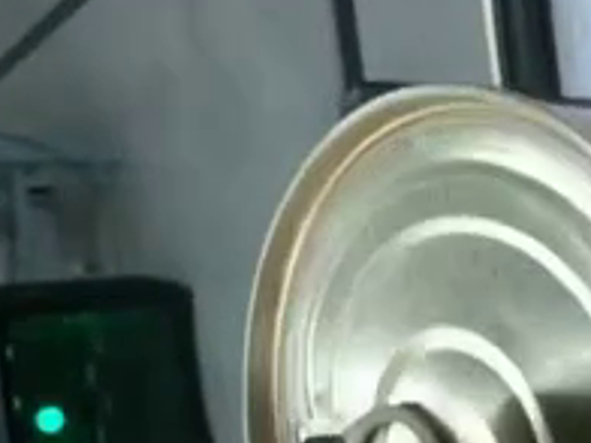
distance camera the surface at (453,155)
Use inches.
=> 4.0 inches, roughly.
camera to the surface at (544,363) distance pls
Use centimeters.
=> About 9.2 centimeters.
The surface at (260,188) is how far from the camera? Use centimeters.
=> 240.2 centimeters.
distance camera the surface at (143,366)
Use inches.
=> About 106.0 inches.
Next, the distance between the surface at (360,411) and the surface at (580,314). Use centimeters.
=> approx 3.4 centimeters
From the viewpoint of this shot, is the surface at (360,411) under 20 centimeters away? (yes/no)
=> Yes.
